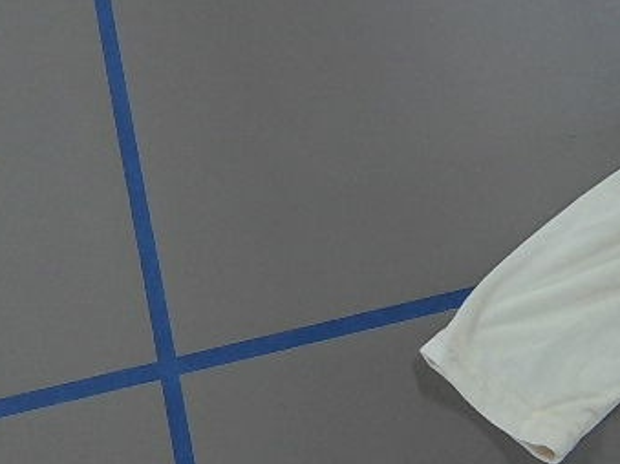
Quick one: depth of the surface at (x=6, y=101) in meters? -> 0.523m.
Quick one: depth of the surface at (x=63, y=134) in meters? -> 0.515m.
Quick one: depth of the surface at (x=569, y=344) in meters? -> 0.460m.
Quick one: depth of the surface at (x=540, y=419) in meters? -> 0.447m.
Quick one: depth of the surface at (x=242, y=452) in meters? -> 0.455m.
